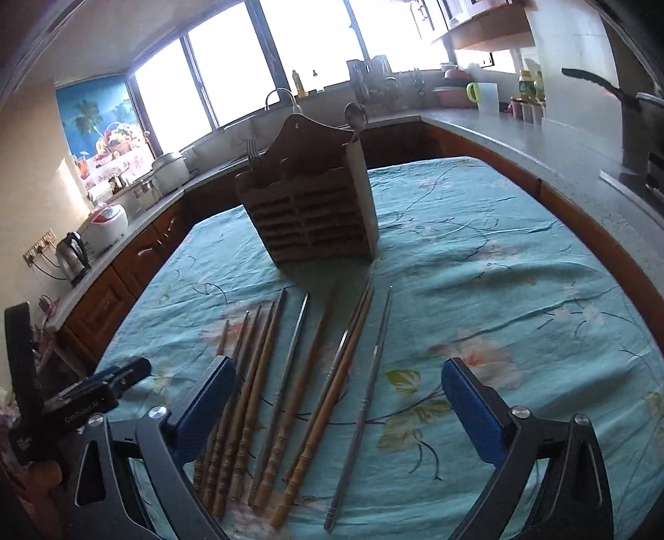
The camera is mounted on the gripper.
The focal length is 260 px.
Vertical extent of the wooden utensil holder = 15.8 cm
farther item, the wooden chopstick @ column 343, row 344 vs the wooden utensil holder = the wooden utensil holder
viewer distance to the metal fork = 29.4 cm
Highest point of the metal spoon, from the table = 16.9 cm
